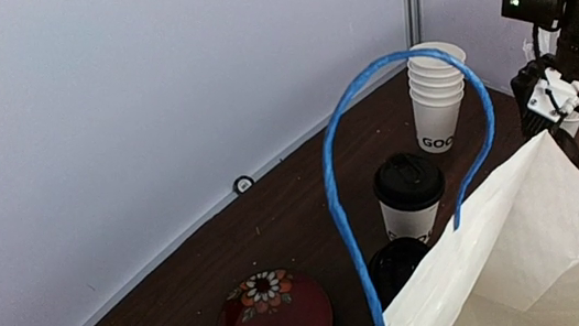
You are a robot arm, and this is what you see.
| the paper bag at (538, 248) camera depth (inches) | 10.8 |
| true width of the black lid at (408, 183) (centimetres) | 8.4 |
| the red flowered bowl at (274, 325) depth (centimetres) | 46.5 |
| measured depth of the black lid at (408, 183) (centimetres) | 42.9 |
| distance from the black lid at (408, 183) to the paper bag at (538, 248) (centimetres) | 18.7 |
